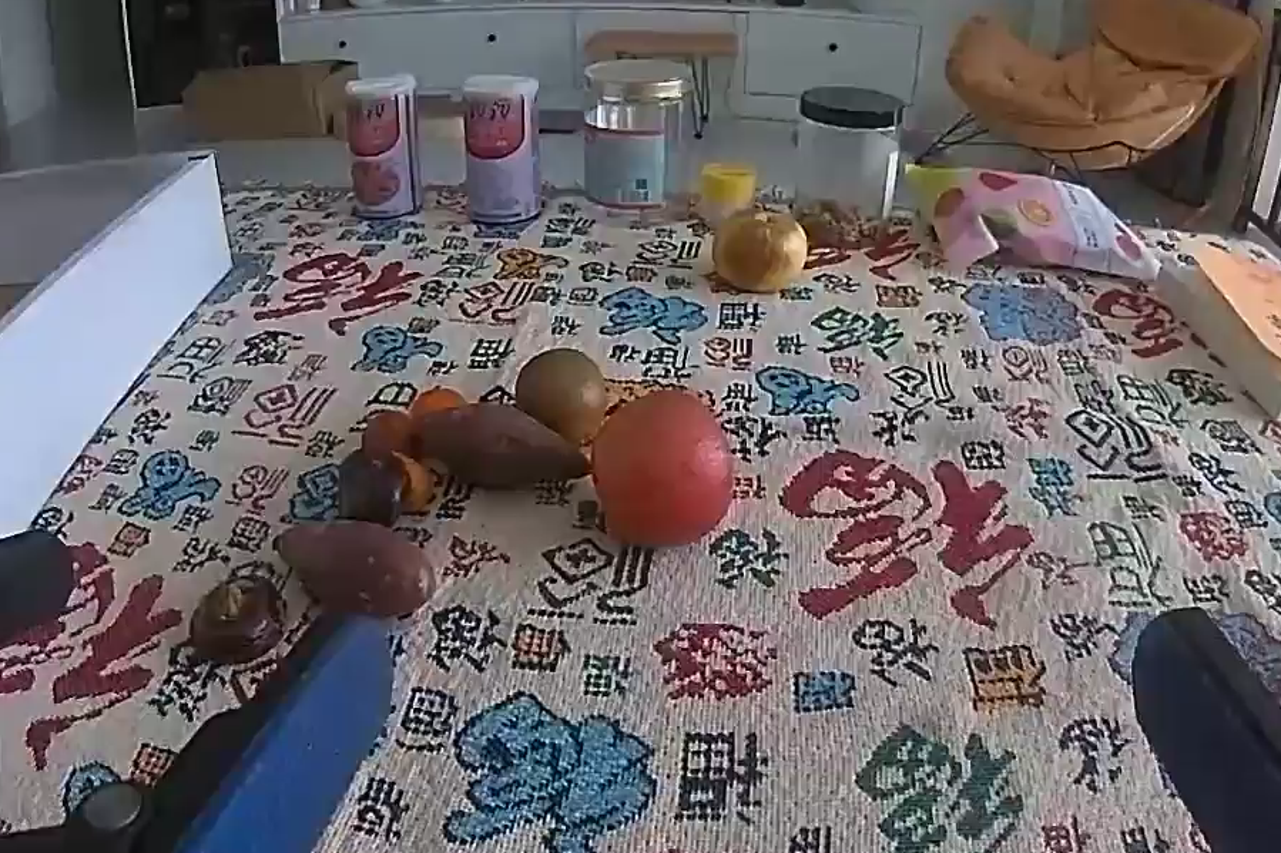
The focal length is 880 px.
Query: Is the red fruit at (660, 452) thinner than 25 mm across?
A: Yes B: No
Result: B
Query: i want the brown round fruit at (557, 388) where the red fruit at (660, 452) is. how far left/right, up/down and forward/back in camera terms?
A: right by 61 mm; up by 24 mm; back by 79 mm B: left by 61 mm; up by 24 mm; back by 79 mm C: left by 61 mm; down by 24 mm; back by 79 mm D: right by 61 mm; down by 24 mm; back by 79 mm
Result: D
